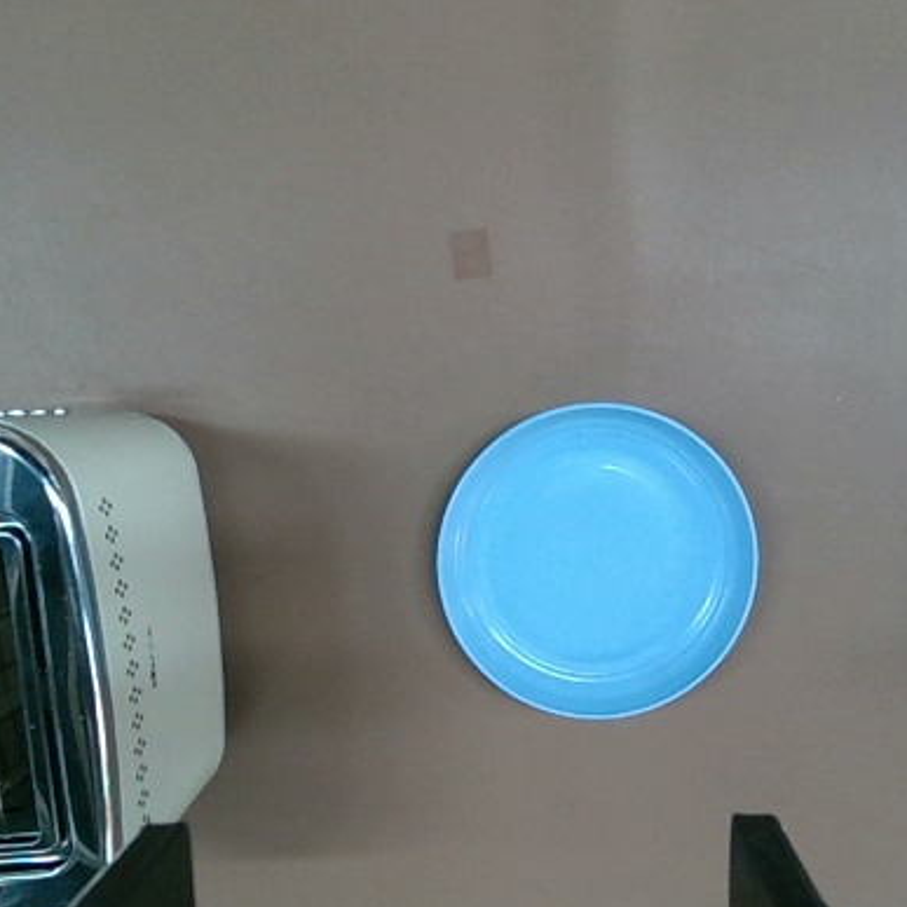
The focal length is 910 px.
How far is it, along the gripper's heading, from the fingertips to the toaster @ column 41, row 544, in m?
0.233 m.
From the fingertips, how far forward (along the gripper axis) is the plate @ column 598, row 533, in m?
0.414 m.
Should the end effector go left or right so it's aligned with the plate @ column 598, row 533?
Right.
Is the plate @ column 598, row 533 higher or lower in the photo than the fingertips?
Higher.
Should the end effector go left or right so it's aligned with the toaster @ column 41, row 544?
Left.
